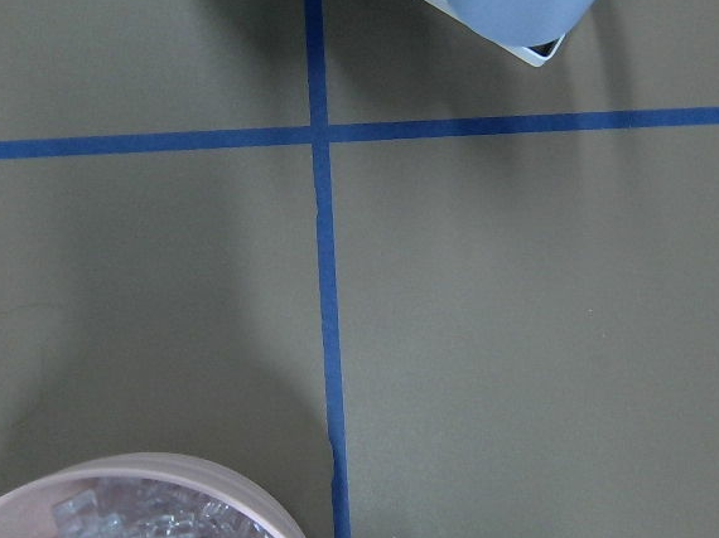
Prompt: Is the gap between the camera and the point at (134,211) smaller than 80 centimeters?
Response: Yep.

Prompt: I'd like the distance from the camera to the point at (520,345).
Response: 34.9 centimeters.

Prompt: What distance separates the point at (693,461) from the point at (169,219)?
Response: 35.0 centimeters.

Prompt: How far is the point at (169,219) from where the picture was taken?
Response: 34.1 centimeters.

Prompt: How far is the point at (569,411) from me, looking through this camera?
Response: 35.2 centimeters.

Prompt: What distance separates the point at (13,77) from the camera?
Response: 33.5 centimeters.

Prompt: Estimate how far from the lens the point at (418,202) is.
Response: 34.2 centimeters.

Prompt: What is the Euclidean distance between the point at (418,202) and the point at (13,77)?
Response: 24.1 centimeters.

